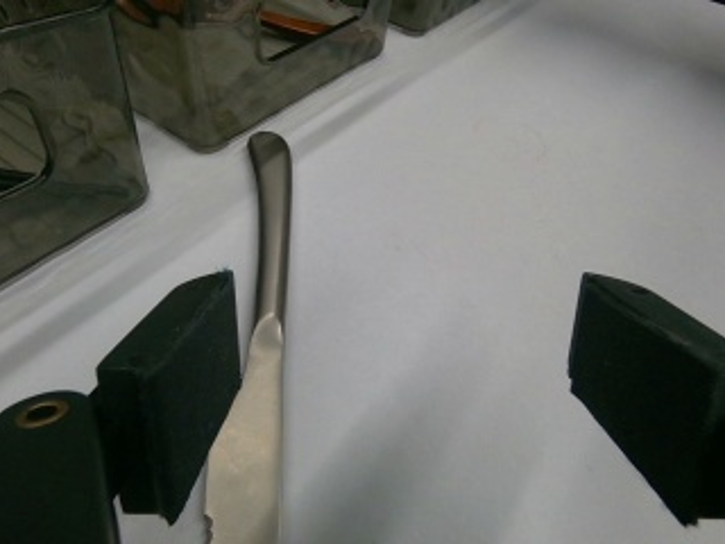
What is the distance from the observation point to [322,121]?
251 millimetres

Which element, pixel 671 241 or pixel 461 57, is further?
pixel 461 57

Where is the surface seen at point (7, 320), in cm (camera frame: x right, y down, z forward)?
(-11.6, 1.6, 16.0)

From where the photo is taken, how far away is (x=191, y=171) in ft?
0.707

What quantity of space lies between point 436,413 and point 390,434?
0.017 meters

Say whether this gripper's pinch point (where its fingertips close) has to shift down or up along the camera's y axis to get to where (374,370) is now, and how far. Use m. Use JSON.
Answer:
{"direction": "down", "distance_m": 0.026}

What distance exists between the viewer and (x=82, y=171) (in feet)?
0.552

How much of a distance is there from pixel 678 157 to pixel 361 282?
0.211 metres

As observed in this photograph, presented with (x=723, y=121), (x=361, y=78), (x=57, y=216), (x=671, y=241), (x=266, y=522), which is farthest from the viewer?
(x=723, y=121)

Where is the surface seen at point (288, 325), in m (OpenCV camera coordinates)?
(-0.026, 0.019, 0.174)

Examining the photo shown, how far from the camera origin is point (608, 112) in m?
0.297

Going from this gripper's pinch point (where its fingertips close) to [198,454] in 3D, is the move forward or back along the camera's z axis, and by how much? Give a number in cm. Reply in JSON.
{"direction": "back", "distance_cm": 3.2}

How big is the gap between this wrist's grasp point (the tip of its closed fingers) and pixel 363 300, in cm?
7.2

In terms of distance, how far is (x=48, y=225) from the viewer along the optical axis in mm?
168

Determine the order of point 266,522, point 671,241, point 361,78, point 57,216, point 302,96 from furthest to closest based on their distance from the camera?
point 361,78
point 302,96
point 671,241
point 57,216
point 266,522

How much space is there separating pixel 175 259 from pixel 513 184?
0.521 ft

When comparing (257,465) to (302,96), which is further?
(302,96)

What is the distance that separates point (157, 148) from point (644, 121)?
277 millimetres

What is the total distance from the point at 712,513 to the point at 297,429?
0.108 m

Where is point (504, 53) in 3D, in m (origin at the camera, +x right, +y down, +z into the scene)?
(0.094, -0.146, 0.327)

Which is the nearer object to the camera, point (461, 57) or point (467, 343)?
point (467, 343)

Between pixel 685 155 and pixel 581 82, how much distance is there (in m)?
0.080

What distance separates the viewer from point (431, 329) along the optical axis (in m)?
0.180

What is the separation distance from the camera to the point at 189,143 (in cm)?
22.3

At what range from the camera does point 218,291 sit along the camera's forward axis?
0.091 m

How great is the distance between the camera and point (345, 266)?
0.635 ft

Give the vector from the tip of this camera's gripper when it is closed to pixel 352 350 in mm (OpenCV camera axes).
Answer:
(-13, 20, 57)
